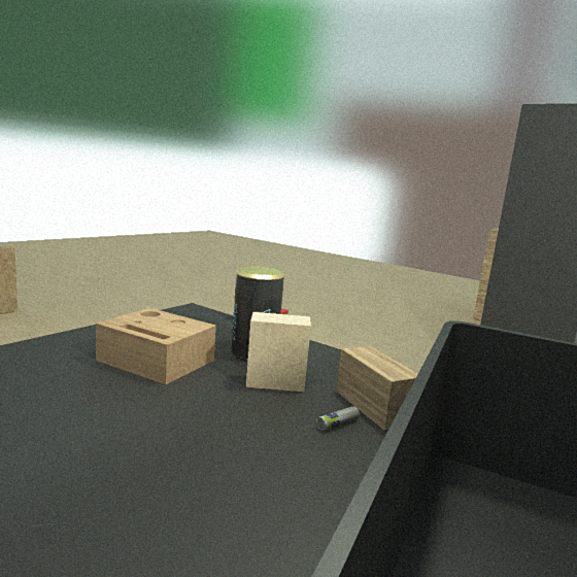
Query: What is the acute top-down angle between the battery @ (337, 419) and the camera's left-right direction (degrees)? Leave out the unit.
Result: 38
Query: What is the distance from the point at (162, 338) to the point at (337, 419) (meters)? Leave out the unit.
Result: 0.24
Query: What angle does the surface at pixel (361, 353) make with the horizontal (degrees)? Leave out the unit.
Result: 1
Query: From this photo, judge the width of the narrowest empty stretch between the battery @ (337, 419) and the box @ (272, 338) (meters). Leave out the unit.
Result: 0.07
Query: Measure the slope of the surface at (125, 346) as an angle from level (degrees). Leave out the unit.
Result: 90
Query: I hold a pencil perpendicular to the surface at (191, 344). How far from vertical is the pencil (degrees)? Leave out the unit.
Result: 90
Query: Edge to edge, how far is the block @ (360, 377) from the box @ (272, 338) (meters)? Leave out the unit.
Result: 0.04
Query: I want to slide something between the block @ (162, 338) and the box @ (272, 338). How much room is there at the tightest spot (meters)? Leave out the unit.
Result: 0.06
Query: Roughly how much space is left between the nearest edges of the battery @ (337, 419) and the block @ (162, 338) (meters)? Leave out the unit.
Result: 0.19
